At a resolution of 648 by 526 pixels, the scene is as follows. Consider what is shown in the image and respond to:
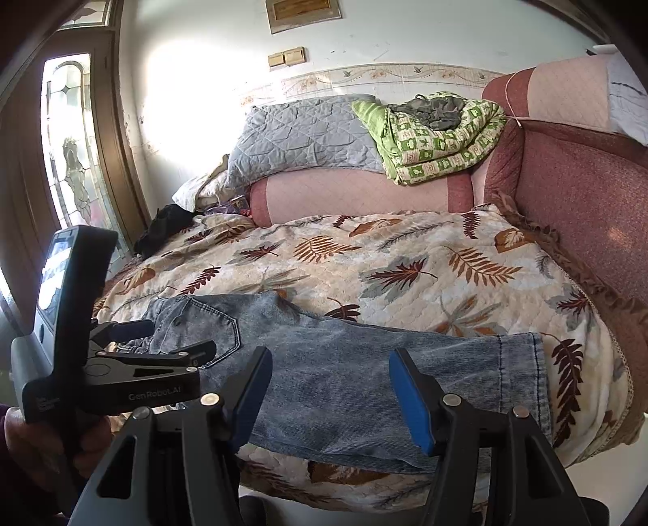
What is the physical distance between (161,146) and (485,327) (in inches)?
64.37

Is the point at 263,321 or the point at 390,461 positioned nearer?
the point at 390,461

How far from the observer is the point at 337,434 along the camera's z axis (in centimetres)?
22.1

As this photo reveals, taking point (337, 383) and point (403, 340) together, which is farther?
point (403, 340)

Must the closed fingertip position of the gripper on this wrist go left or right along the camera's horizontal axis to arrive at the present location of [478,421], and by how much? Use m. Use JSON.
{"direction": "right", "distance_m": 0.047}

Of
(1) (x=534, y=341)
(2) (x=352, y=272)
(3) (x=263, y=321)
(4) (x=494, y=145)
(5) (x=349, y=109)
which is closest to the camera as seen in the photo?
(1) (x=534, y=341)

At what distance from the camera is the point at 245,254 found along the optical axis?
0.65 m

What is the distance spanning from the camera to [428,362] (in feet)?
0.85

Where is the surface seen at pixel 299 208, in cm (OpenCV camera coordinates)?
(-9.8, -26.5, 82.4)

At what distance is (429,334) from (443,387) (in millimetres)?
81

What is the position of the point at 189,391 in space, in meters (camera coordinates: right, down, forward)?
(-0.085, 0.065, 0.126)

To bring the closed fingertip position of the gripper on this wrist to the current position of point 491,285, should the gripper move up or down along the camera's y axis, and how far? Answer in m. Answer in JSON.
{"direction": "up", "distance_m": 0.037}

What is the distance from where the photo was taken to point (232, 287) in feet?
1.67

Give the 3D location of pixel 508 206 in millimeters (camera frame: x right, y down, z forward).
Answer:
(527, -232, 561)

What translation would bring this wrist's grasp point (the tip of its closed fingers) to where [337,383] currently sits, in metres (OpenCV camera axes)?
(0.009, 0.074, 0.135)

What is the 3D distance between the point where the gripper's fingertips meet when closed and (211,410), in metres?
0.07

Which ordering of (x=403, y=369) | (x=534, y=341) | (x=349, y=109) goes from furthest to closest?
(x=349, y=109) → (x=534, y=341) → (x=403, y=369)

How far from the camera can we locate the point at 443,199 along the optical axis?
0.71 m

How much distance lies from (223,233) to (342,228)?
1.324 feet

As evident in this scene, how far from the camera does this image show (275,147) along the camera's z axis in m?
0.75

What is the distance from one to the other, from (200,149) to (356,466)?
1.40 m

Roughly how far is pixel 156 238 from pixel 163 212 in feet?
0.47

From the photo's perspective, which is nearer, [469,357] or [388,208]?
[469,357]

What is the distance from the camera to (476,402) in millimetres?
207

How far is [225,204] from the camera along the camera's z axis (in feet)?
2.91

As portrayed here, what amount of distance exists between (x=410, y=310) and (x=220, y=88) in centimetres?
127.7

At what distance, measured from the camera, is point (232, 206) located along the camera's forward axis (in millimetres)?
878
